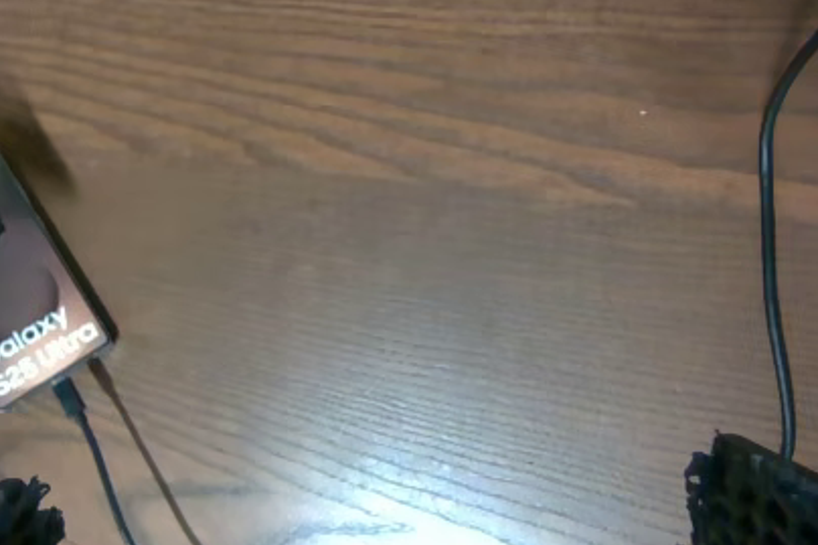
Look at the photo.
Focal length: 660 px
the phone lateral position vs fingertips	0.204 m to the left.
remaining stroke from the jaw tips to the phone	0.283 m.
